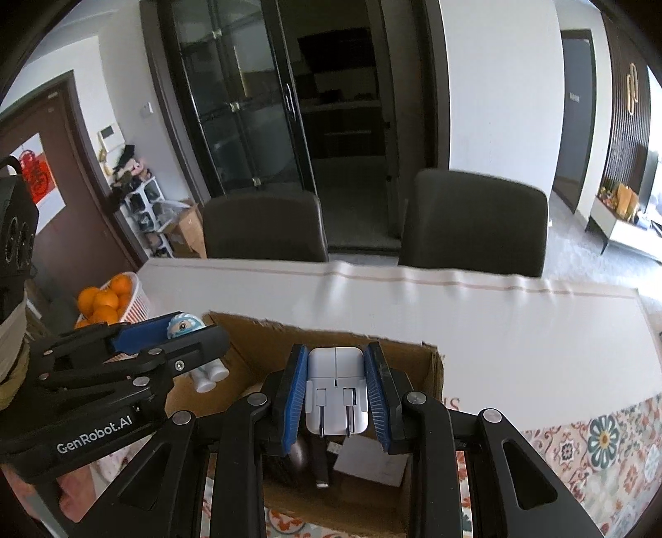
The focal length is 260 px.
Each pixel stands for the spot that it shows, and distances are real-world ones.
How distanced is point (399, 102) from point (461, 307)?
3.854 feet

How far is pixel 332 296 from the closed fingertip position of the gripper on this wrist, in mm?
318

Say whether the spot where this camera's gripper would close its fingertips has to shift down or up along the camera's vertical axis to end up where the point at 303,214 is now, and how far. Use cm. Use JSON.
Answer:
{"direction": "up", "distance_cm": 18.6}

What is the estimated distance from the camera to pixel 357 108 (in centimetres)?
243.5

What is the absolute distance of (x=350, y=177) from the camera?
8.274 ft

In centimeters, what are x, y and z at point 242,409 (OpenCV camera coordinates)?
(-3.0, 4.1, 7.2)

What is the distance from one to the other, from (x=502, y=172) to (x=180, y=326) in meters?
1.348

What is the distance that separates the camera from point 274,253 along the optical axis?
0.584 meters

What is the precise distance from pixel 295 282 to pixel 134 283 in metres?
0.426

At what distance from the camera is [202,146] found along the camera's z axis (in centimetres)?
129.5

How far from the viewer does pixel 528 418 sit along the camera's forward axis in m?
0.234

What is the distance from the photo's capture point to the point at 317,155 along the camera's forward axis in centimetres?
298.0

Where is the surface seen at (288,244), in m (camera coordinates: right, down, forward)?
(-0.105, -0.090, 0.563)

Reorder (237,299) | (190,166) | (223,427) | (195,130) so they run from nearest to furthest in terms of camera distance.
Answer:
(223,427)
(237,299)
(195,130)
(190,166)

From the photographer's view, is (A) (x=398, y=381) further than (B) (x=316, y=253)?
No

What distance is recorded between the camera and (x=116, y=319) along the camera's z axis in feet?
1.228

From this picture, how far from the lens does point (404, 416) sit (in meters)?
0.073

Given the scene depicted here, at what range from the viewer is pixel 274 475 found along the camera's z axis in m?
0.220

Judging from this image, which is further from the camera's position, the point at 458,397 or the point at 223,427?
the point at 458,397

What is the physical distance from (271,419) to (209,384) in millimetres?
77

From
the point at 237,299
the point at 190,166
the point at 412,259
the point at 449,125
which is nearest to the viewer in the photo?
the point at 237,299

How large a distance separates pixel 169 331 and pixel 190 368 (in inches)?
1.68

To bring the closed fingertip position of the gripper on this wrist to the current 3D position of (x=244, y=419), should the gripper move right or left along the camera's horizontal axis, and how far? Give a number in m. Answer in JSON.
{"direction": "left", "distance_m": 0.029}

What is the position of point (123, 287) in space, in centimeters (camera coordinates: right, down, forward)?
(-52.3, 0.6, 46.9)

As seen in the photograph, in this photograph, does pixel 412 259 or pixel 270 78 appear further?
pixel 270 78

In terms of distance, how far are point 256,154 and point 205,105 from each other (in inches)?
19.02

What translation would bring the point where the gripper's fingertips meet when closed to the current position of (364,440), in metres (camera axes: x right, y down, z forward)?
(0.031, 0.131, 0.108)
